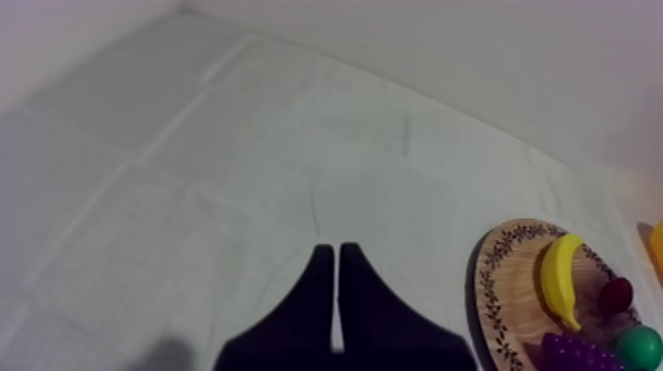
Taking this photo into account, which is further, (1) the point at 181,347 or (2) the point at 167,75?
(2) the point at 167,75

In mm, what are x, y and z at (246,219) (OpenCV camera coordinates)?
(-83, 30, 364)

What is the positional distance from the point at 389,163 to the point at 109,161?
33.9 centimetres

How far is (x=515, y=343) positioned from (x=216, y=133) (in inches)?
15.90

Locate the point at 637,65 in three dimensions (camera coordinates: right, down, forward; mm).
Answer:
(559, -224, 501)

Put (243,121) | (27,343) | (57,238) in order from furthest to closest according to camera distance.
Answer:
(243,121) → (57,238) → (27,343)

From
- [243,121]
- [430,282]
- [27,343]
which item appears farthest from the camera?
[243,121]

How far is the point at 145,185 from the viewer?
35.9 centimetres

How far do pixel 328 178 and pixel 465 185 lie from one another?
0.196 m

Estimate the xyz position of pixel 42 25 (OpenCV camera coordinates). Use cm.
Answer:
(-38.5, -21.9, 36.6)

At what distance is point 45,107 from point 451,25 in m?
0.625

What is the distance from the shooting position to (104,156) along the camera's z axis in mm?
369

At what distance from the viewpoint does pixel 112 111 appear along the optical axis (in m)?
0.423

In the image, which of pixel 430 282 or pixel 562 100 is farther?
pixel 562 100

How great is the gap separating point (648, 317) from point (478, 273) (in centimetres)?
36.9

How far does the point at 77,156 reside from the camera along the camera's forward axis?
358 millimetres

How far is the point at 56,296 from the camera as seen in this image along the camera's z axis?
249 mm

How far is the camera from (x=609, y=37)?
0.492 m

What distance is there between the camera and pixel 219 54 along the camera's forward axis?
22.43 inches

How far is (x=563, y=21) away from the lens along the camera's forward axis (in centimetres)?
50.5

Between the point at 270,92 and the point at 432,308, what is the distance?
36.6cm

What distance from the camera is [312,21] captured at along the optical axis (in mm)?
630

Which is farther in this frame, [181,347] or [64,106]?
[64,106]
